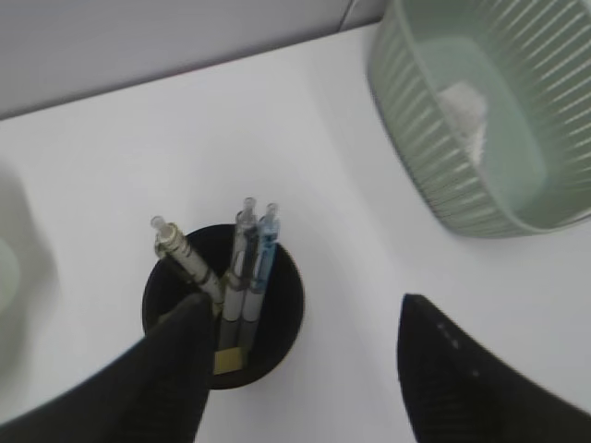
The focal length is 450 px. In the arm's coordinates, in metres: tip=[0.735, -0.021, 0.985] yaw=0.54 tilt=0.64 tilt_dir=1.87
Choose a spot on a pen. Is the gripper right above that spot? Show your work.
Pen: at (171, 245)
Spot straight below the gripper: (256, 322)
Offset right in the image ≈ -0.046 m
Offset up in the image ≈ 0.036 m
Image right, in the arm's axes = (cos(yaw), sin(yaw)) = (cos(0.54), sin(0.54)) = (0.858, 0.514)
Image up, in the arm's axes = (-sin(yaw), cos(yaw)) = (-0.514, 0.858)
Move = offset right × image right + offset up × image up = -0.046 × (0.858, 0.514) + 0.036 × (-0.514, 0.858) = (-0.058, 0.007) m
Goal = tip + move = (0.735, -0.021) + (-0.058, 0.007) = (0.677, -0.014) m
Length of the move = √((-0.058)² + 0.007²) = 0.058 m
Lined up (within 0.02 m)? 0.058 ≥ 0.02, so no
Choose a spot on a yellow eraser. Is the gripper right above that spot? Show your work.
Yellow eraser: at (228, 359)
Spot straight below the gripper: (256, 322)
Offset right in the image ≈ -0.015 m
Offset up in the image ≈ -0.020 m
Image right, in the arm's axes = (cos(yaw), sin(yaw)) = (cos(0.54), sin(0.54)) = (0.858, 0.514)
Image up, in the arm's axes = (-sin(yaw), cos(yaw)) = (-0.514, 0.858)
Move = offset right × image right + offset up × image up = -0.015 × (0.858, 0.514) + (-0.020) × (-0.514, 0.858) = (-0.003, -0.025) m
Goal = tip + move = (0.735, -0.021) + (-0.003, -0.025) = (0.732, -0.046) m
Length of the move = √((-0.003)² + (-0.025)²) = 0.025 m
Lined up (within 0.02 m)? 0.025 ≥ 0.02, so no
